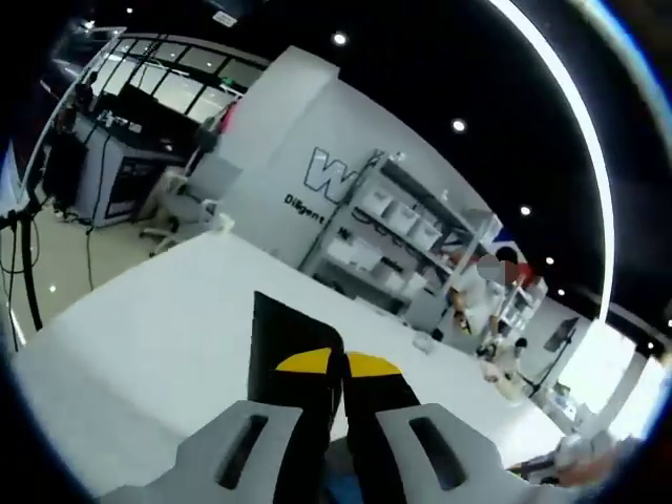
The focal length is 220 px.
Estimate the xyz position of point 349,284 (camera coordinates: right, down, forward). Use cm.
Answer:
(10.9, 39.6, 272.0)

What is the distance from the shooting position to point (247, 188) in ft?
7.058

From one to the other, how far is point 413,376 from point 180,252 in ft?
2.656

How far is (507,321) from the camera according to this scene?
3041 millimetres

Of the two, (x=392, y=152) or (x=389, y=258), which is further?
(x=389, y=258)

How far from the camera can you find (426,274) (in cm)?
302.8

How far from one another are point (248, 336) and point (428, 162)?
3045mm

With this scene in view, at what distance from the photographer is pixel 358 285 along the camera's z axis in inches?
107.94

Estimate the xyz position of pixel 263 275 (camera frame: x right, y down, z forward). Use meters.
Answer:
(-0.258, 0.080, 0.714)

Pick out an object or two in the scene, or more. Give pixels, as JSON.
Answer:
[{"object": "dark ceiling", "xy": [440, 64]}, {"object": "glossy floor", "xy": [51, 264]}]

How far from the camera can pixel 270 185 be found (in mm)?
2365

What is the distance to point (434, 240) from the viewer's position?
2281 mm

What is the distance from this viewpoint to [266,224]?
8.088ft

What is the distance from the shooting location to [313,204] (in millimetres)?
2542

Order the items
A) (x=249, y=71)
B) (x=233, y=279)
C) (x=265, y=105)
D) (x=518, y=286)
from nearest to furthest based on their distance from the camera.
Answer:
1. (x=233, y=279)
2. (x=265, y=105)
3. (x=249, y=71)
4. (x=518, y=286)

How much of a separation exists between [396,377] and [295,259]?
8.589 feet

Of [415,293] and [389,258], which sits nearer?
[415,293]

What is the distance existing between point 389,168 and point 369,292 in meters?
1.522
